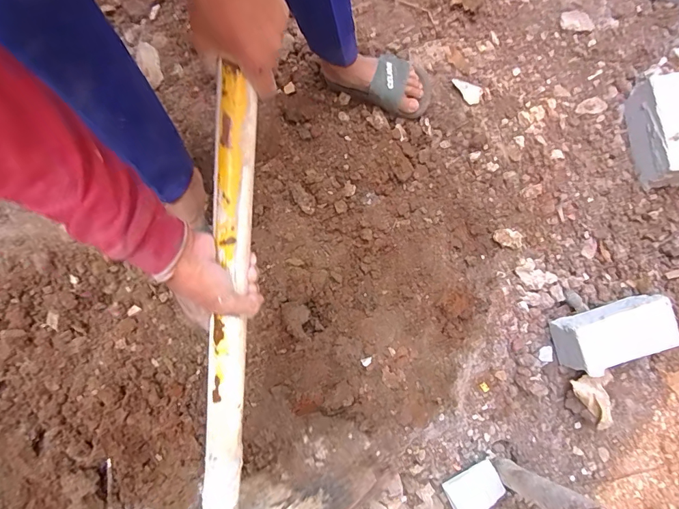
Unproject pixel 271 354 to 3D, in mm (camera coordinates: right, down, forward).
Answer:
(-128, 195, 789)

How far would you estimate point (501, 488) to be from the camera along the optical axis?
738mm

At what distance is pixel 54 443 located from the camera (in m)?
0.807

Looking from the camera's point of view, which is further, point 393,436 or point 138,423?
point 138,423

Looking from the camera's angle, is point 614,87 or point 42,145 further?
point 614,87

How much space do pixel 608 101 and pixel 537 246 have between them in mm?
360

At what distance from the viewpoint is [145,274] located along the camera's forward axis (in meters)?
0.868

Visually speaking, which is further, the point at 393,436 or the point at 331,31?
the point at 331,31

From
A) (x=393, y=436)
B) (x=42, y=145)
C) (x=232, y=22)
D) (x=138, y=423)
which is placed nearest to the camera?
(x=42, y=145)

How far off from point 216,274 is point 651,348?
0.793m

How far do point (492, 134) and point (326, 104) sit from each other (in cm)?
38.3

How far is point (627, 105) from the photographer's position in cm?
84.7

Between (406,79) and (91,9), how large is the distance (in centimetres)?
57.2

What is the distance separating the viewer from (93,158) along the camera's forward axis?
13.96 inches

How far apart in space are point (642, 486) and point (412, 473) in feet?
1.552

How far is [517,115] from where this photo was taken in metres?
0.871

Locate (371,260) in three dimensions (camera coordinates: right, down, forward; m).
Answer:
(0.069, 0.014, 0.852)

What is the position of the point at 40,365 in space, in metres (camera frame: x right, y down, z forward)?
(-0.610, 0.231, 0.872)

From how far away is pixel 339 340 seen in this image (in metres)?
0.753

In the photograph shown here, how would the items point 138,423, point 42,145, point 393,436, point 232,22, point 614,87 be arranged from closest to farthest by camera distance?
1. point 42,145
2. point 232,22
3. point 393,436
4. point 138,423
5. point 614,87

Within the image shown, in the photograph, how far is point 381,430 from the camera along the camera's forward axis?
27.32 inches

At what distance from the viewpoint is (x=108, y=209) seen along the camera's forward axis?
1.201ft

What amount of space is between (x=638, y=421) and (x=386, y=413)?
0.547 meters
